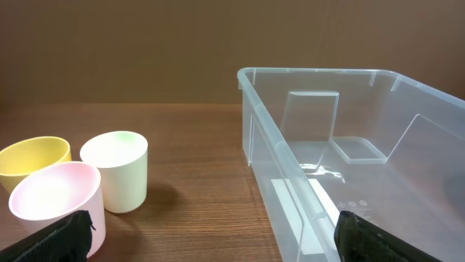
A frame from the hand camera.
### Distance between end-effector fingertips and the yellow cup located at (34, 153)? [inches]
12.4

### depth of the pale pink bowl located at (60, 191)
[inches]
10.8

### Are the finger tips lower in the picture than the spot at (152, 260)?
no

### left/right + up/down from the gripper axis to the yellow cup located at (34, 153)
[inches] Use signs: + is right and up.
-8.8, -3.5

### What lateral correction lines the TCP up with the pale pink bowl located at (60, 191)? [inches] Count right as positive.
-6.6

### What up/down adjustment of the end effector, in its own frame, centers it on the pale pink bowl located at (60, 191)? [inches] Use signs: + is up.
-4.1

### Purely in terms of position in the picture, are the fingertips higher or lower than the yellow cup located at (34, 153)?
lower

